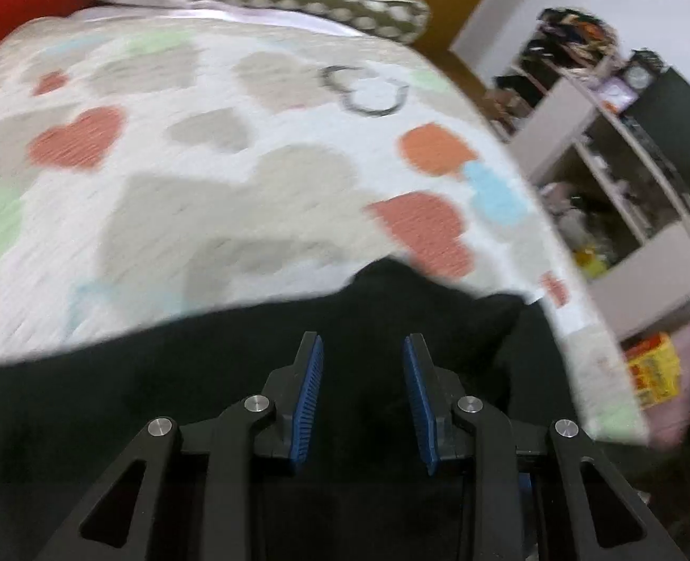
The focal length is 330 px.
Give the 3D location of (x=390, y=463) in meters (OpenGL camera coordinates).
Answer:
(0.020, -0.085, -0.133)

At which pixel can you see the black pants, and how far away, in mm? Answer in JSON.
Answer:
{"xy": [166, 397], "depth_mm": 115}

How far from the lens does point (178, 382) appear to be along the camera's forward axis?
0.398 ft

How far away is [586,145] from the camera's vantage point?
1121 millimetres

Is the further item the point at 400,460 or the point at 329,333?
the point at 329,333

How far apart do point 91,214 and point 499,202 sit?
37.2 centimetres

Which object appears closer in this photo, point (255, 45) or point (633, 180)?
point (255, 45)

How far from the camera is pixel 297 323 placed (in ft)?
0.537

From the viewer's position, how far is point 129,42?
0.795ft

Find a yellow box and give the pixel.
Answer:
(653, 376)

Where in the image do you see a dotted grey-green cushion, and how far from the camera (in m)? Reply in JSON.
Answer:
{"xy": [325, 0], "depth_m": 0.420}

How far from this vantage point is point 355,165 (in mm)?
266

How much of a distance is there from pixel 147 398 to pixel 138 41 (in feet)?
1.286

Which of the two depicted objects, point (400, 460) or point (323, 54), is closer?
point (400, 460)

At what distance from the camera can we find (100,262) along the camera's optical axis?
0.490ft

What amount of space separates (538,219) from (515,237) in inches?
3.20

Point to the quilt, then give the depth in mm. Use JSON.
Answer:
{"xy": [208, 174], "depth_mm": 208}

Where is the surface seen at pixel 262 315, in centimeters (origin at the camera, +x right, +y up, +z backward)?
(-4.2, -1.8, -16.1)

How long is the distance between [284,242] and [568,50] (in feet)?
6.994

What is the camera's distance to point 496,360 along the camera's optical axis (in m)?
0.177

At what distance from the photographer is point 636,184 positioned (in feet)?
3.532
